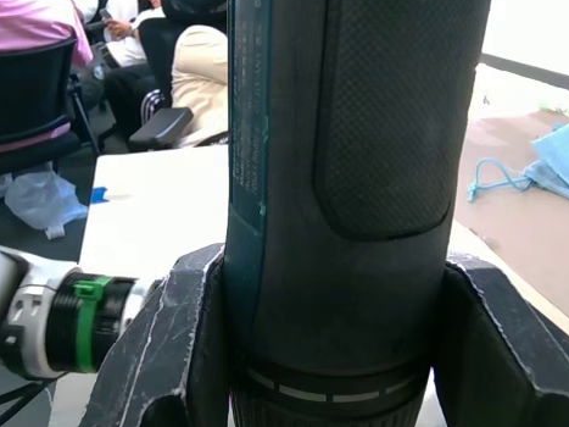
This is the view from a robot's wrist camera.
farthest of the point at (361,147) and the point at (94,244)	The point at (94,244)
the point at (361,147) / the point at (257,288) distance	0.027 m
distance from camera to the point at (257,288)	0.072 m
the point at (314,254) distance from the point at (291,323)	0.012 m
the point at (258,344) / the point at (94,244) distance	0.456 m
the point at (317,122) z-depth	0.059 m
the point at (291,323) depth from viewpoint	0.071 m
the point at (258,344) observed depth	0.076 m
